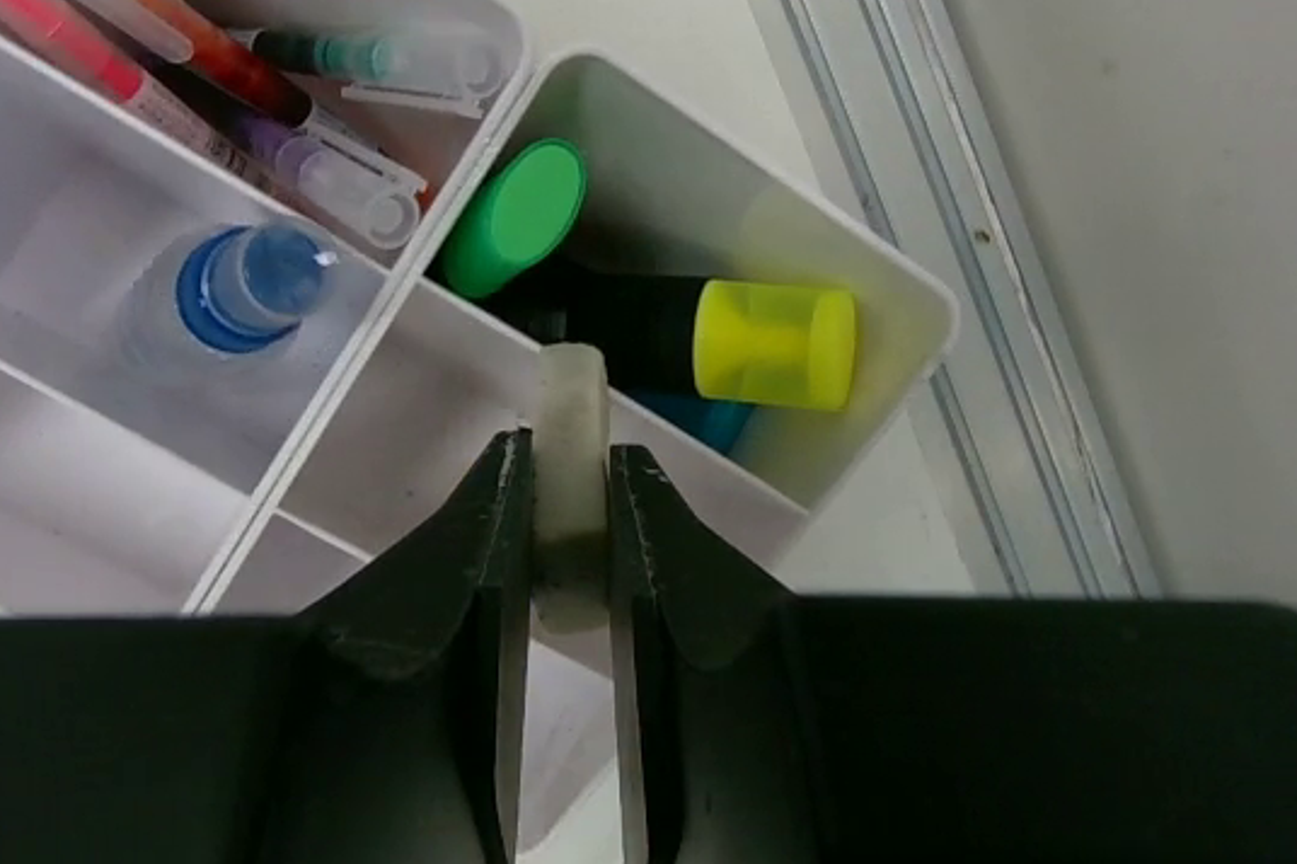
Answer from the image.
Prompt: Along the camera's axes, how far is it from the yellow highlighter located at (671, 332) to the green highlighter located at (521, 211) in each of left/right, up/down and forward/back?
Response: left: 1.2 inches / up: 0.8 inches / back: 1.8 inches

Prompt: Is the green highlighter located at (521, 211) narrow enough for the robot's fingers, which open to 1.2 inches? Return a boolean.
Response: true

